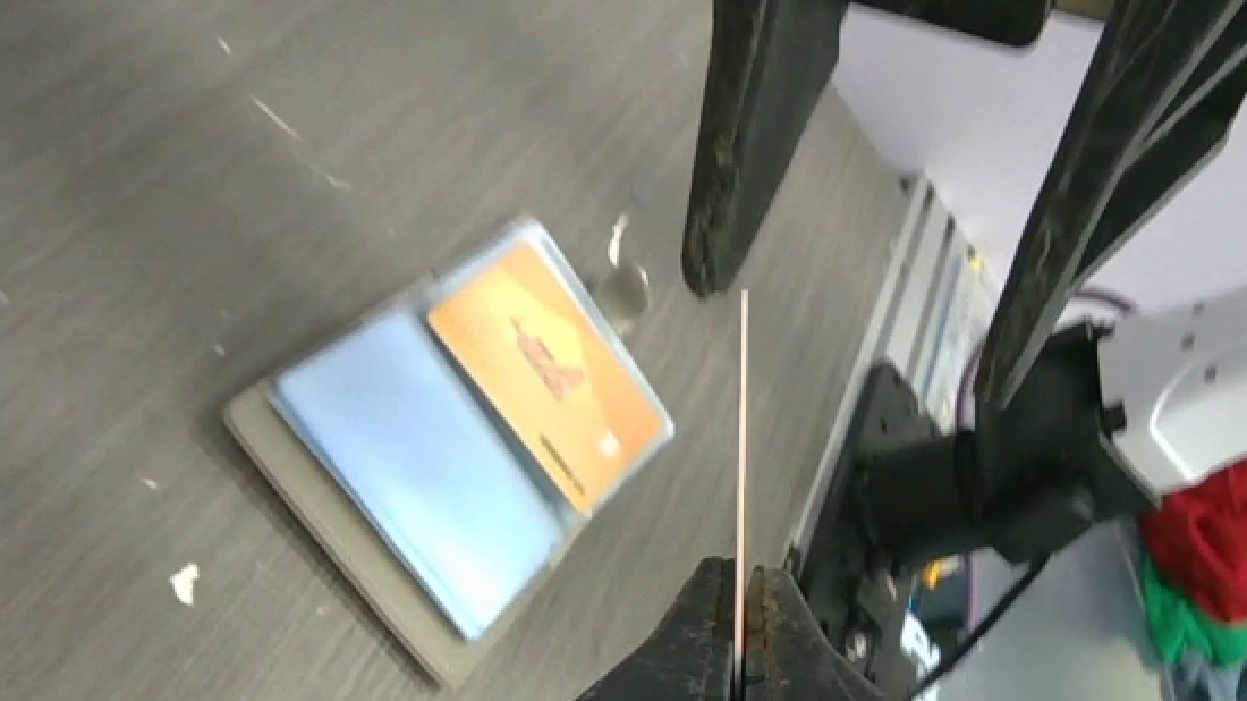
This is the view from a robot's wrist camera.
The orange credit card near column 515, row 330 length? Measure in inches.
About 3 inches, I think.

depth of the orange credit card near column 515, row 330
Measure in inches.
About 13 inches.

